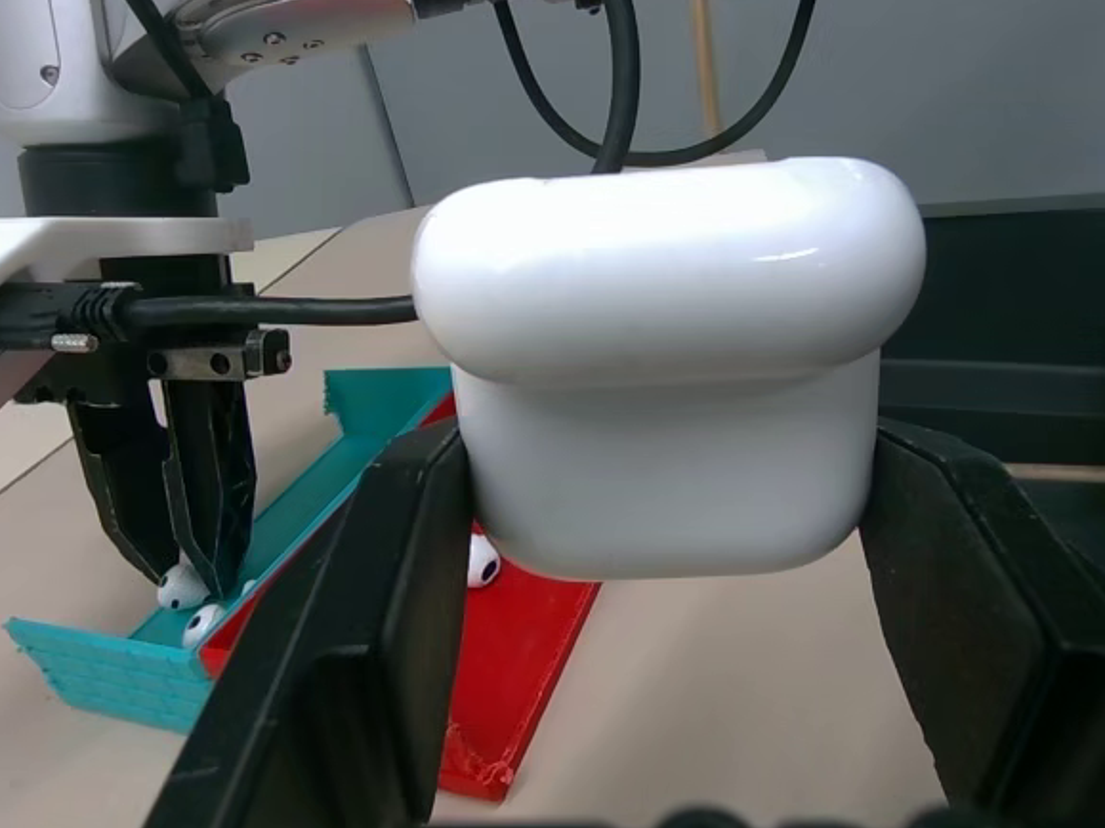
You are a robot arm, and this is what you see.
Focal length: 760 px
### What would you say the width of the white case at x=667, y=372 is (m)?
0.047 m

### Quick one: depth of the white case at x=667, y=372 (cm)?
7.4 cm

